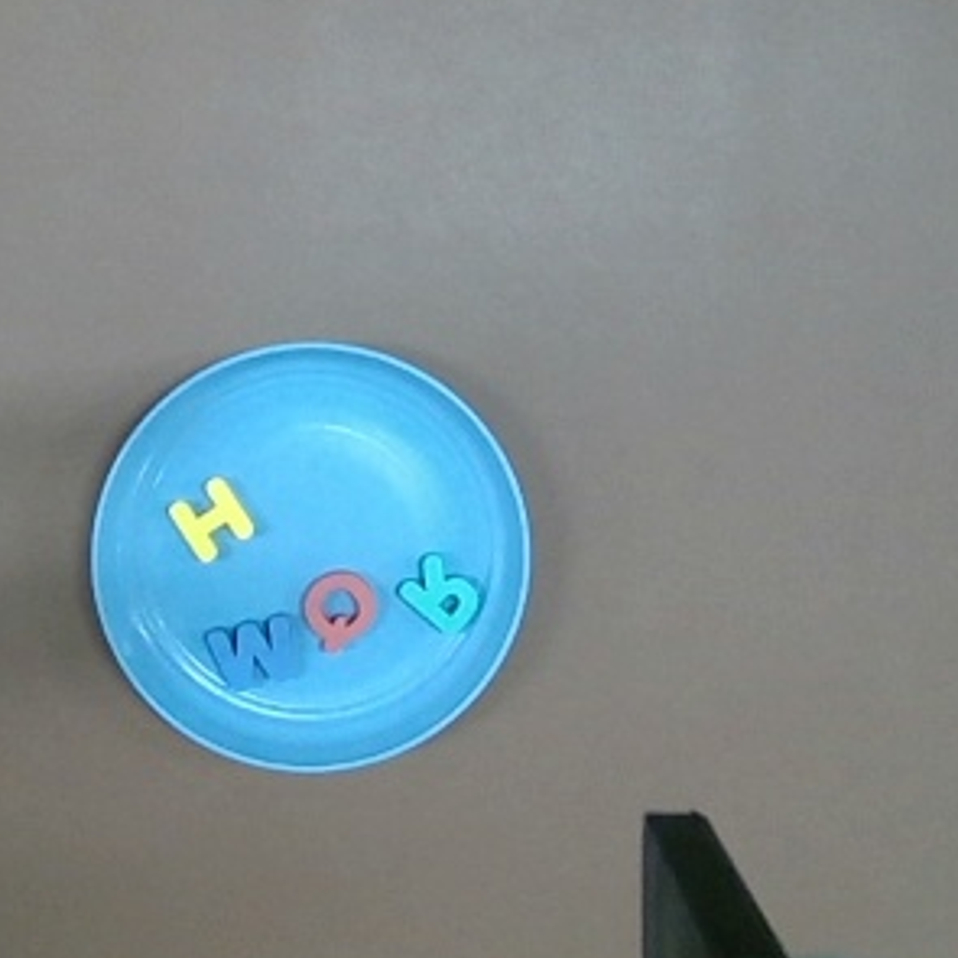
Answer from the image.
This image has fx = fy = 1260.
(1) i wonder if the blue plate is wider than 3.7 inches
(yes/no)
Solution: Yes
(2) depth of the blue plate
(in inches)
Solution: 23.0 inches from the camera.
